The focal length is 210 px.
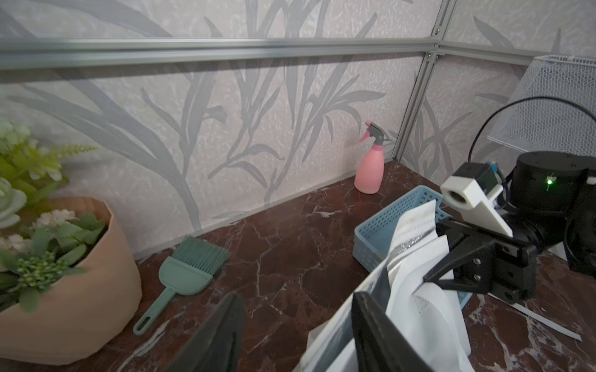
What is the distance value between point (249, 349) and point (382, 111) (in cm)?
75.2

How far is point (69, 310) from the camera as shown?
0.884 feet

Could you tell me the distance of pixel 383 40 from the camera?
556mm

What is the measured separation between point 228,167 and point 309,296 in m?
0.344

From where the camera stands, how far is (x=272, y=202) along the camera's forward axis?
2.187ft

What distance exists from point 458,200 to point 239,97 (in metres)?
0.435

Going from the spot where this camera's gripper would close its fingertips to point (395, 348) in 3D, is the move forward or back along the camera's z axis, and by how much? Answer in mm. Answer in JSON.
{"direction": "back", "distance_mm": 32}

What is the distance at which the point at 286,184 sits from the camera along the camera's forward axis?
2.195 feet

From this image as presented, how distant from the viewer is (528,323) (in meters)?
0.405

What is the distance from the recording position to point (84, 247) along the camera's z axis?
0.278 meters

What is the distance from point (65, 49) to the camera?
28.0 cm

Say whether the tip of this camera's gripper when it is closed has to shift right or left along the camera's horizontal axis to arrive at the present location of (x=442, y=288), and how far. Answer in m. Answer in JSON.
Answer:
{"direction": "right", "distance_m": 0.174}

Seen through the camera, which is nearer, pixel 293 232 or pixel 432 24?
pixel 293 232

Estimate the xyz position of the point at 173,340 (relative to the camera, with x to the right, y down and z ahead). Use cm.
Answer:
(-21.4, 25.3, 36.2)

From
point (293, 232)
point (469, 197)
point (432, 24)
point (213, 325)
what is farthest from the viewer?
point (432, 24)

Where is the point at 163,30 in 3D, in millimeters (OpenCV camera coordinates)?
(-222, -240, 346)

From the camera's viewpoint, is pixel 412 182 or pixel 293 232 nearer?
pixel 293 232

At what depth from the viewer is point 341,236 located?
0.549 meters

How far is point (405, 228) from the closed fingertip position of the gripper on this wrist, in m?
0.185

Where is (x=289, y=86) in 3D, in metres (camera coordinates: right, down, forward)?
(-0.018, -0.227, 0.517)

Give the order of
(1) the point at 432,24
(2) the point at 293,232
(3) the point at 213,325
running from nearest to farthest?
1. (3) the point at 213,325
2. (2) the point at 293,232
3. (1) the point at 432,24

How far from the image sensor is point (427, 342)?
8.56 inches

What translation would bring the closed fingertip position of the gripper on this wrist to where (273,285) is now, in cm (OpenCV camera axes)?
(-5.0, 15.0, 34.8)

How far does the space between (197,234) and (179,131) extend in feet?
0.855

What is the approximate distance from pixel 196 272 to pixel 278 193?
0.310m

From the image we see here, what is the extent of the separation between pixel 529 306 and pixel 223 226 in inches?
27.77

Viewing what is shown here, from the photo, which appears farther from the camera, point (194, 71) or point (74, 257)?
point (194, 71)
